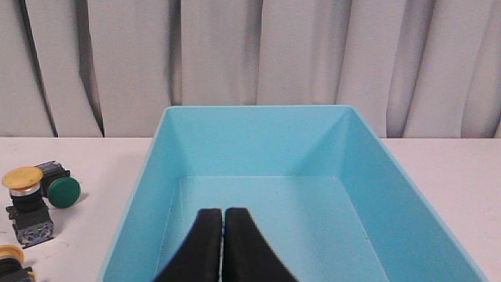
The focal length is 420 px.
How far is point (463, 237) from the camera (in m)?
0.465
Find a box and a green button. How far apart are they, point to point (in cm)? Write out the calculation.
Box: pixel (340, 213), depth ≈ 49.8 cm
Green button: pixel (64, 191), depth ≈ 51.0 cm
Difference in the image plane ≈ 32.8 cm
Depth difference = 51.0 - 49.8 = 1.2 cm
Distance = √(difference in the image plane² + depth difference²) = √(32.8² + 1.2²) = 32.8 cm
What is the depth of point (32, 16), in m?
0.585
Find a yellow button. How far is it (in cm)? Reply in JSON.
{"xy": [23, 176], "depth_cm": 43.0}
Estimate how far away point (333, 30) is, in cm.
61.5
